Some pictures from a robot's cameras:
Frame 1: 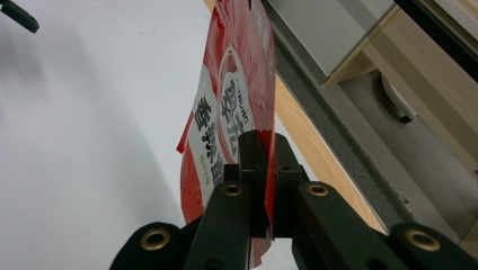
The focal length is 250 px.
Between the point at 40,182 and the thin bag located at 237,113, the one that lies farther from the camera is the point at 40,182.
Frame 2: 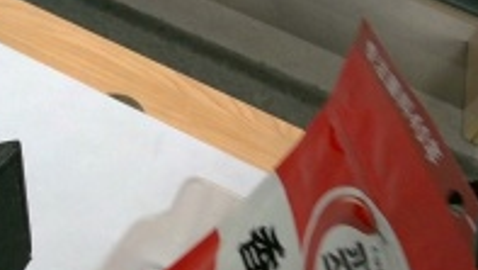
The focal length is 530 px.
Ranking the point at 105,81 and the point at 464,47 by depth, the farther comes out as the point at 464,47.
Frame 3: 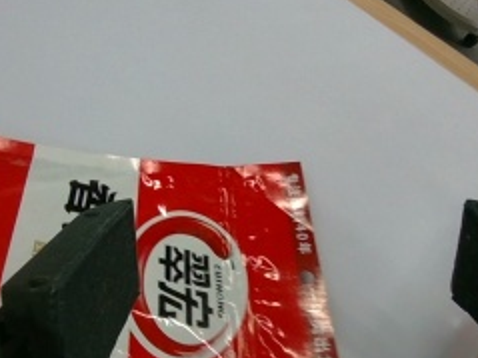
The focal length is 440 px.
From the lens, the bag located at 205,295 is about 8.7 inches away.
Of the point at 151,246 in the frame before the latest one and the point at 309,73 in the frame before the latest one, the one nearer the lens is the point at 151,246 in the frame before the latest one.
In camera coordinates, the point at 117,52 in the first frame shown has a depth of 17.3 inches.
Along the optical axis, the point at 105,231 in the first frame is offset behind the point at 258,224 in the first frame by 8.6 inches.
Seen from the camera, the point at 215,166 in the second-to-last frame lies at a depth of 16.9 inches.
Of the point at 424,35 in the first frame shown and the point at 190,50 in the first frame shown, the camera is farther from the point at 424,35 in the first frame shown.
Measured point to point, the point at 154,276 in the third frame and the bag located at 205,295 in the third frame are 1.1 inches apart.
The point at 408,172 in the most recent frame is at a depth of 12.6 inches.
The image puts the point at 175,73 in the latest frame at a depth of 12.7 inches.
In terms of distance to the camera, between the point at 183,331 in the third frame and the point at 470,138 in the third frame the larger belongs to the point at 470,138 in the third frame.
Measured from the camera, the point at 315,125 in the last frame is 12.9 inches away.
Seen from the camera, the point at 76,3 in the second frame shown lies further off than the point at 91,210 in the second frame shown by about 45.4 inches.
